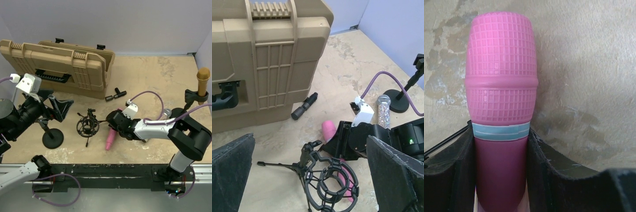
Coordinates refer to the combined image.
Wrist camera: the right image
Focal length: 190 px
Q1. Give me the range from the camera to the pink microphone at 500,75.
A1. 3.8 inches.

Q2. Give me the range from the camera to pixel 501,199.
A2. 4.4 inches.

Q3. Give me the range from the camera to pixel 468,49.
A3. 4.1 inches.

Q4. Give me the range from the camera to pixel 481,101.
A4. 3.9 inches.

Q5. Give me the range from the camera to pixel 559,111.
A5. 5.7 inches.

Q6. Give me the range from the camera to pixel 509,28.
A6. 3.9 inches.

